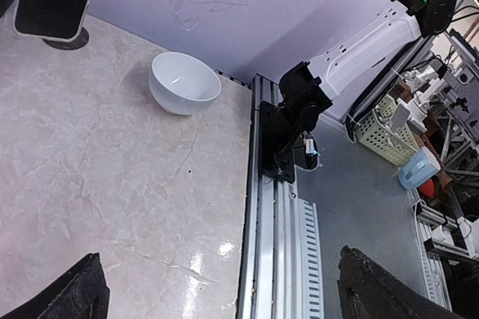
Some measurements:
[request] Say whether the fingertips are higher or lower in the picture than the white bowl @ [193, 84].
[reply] In the picture, the fingertips appear lower than the white bowl @ [193, 84].
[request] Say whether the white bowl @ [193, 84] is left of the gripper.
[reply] yes
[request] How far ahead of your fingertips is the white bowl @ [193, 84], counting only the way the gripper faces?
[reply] Something like 40.6 cm.
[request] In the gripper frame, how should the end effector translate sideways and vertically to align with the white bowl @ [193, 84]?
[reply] Go 4.2 cm left and 6.0 cm down.
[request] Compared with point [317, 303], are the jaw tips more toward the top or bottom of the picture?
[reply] The jaw tips are nearer the top of the picture than point [317, 303].
